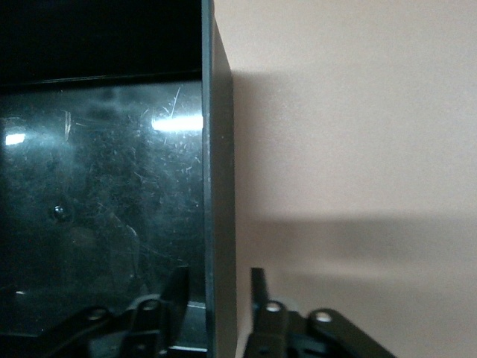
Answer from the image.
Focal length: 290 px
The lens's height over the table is 0.221 metres.
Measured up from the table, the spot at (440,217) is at 0.000 metres.
